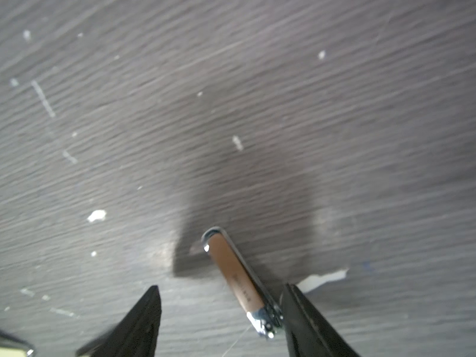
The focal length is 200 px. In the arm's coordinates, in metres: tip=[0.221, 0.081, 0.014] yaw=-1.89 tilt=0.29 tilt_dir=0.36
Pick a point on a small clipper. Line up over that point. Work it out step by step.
Small clipper: at (261, 308)
Spot straight below the gripper: (231, 291)
Offset right in the picture: about 0.015 m
Offset up in the picture: about -0.006 m
Picture right, in the arm's axes = (cos(yaw), sin(yaw)) = (cos(-1.89), sin(-1.89)) = (-0.314, -0.949)
Picture up, in the arm's axes = (-sin(yaw), cos(yaw)) = (0.949, -0.314)
Move = offset right * picture right + offset up * picture up = 0.015 * (-0.314, -0.949) + (-0.006) * (0.949, -0.314) = (-0.010, -0.012) m
Target = tip + move = (0.221, 0.081) + (-0.010, -0.012) = (0.211, 0.069) m
Distance to move = sqrt((-0.010)^2 + (-0.012)^2) = 0.016 m
Lined up before moving (within 0.02 m)? 0.016 < 0.02, so yes
